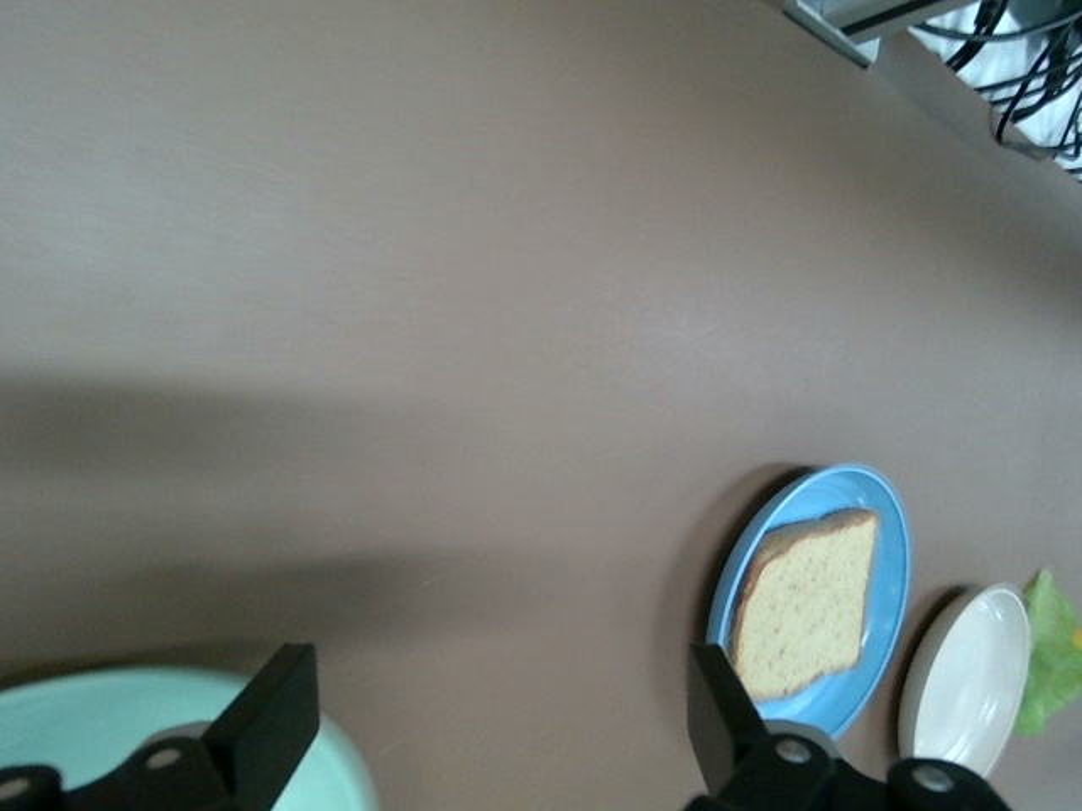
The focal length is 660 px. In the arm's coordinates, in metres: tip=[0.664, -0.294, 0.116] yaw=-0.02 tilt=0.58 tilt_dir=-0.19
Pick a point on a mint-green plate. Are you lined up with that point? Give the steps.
Mint-green plate: pixel (76, 725)
Spot straight below the gripper: (352, 517)
Error right in the picture ≈ -0.100 m
Error up in the picture ≈ -0.051 m
Picture right, in the arm's axes = (cos(yaw), sin(yaw)) = (cos(-0.02), sin(-0.02)) = (1.000, -0.020)
Picture up, in the arm's axes = (-sin(yaw), cos(yaw)) = (0.020, 1.000)
Move = error right × picture right + error up × picture up = -0.100 × (1.000, -0.020) + (-0.051) × (0.020, 1.000) = (-0.101, -0.049) m
New position = tip + move = (0.664, -0.294) + (-0.101, -0.049) = (0.563, -0.343) m
Distance to move = √((-0.101)² + (-0.049)²) = 0.112 m
Lined up (within 0.02 m)? 0.112 ≥ 0.02, so no
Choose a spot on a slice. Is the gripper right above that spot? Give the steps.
Slice: pixel (798, 624)
Spot straight below the gripper: (352, 517)
Error right in the picture ≈ 0.269 m
Error up in the picture ≈ -0.120 m
Picture right, in the arm's axes = (cos(yaw), sin(yaw)) = (cos(-0.02), sin(-0.02)) = (1.000, -0.020)
Picture up, in the arm's axes = (-sin(yaw), cos(yaw)) = (0.020, 1.000)
Move = error right × picture right + error up × picture up = 0.269 × (1.000, -0.020) + (-0.120) × (0.020, 1.000) = (0.267, -0.125) m
New position = tip + move = (0.664, -0.294) + (0.267, -0.125) = (0.931, -0.419) m
Distance to move = √(0.267² + (-0.125)²) = 0.295 m
Lined up (within 0.02 m)? 0.295 ≥ 0.02, so no
